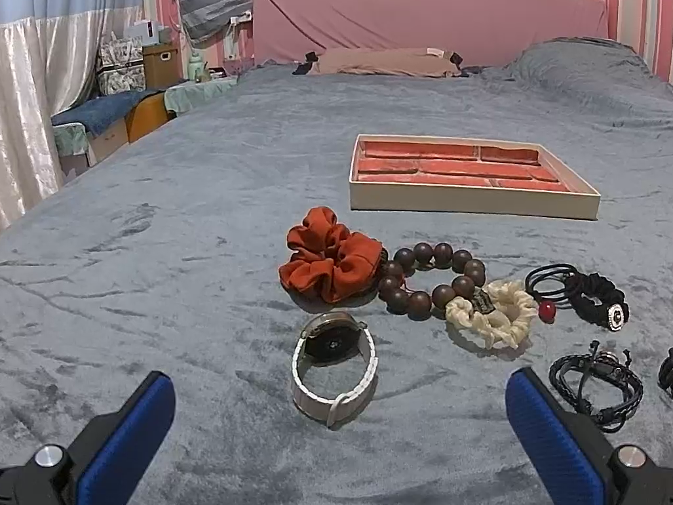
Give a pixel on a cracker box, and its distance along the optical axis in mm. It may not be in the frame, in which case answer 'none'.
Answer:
none
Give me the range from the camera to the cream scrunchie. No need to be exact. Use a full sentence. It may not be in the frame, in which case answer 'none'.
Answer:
The depth of the cream scrunchie is 295 mm.
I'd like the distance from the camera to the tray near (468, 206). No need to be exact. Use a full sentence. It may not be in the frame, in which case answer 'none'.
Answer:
The tray near (468, 206) is at a depth of 472 mm.
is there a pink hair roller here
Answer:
no
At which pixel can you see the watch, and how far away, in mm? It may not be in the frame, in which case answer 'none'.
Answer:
(334, 370), 277 mm
